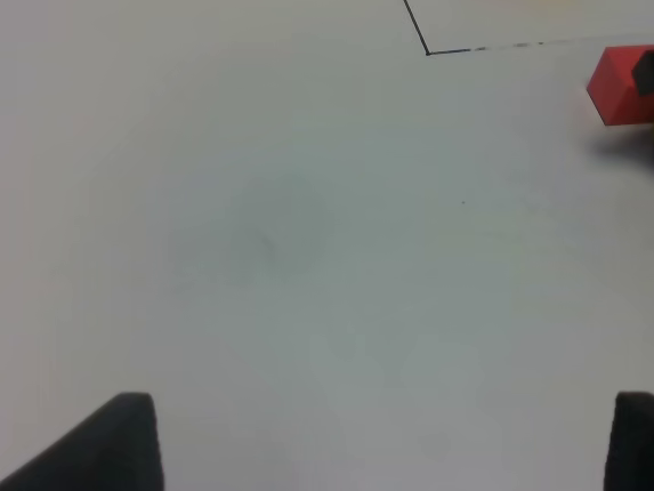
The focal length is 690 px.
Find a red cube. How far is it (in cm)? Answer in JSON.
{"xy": [621, 82], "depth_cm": 45.9}
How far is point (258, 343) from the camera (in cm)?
36.8
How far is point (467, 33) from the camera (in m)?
0.526
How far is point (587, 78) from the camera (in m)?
0.506
